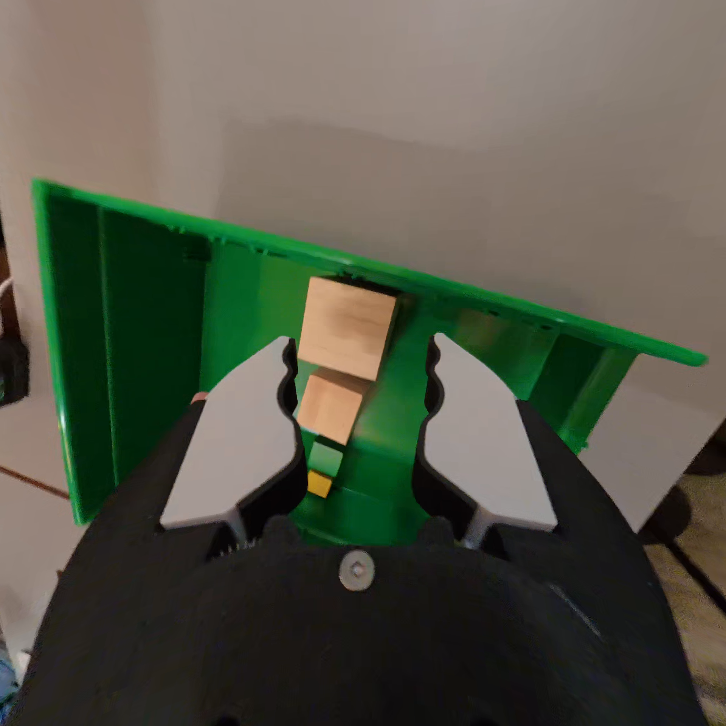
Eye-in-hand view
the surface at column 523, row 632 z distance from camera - 0.043m.
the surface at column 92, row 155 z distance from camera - 0.234m.
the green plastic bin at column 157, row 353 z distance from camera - 0.223m.
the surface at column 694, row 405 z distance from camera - 0.200m.
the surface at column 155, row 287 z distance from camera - 0.205m.
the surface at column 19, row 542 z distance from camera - 0.440m.
